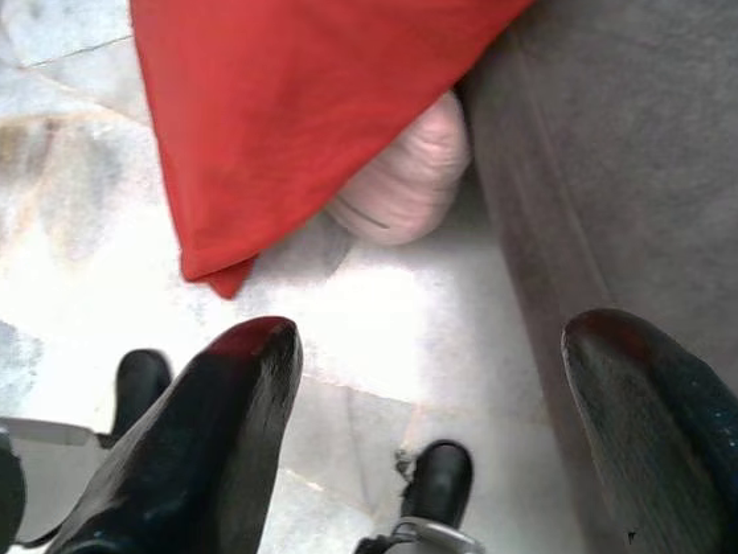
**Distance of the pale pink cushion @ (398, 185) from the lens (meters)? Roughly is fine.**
It's about 0.43 meters away.

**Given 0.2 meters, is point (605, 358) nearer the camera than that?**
yes

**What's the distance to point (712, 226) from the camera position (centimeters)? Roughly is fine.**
I'd say 21 centimeters.

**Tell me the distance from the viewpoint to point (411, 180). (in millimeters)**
I'd say 418 millimeters.

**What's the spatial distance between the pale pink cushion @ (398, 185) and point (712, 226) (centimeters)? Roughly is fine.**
Estimated: 26 centimeters.

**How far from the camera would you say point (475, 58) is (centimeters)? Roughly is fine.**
About 27 centimeters.

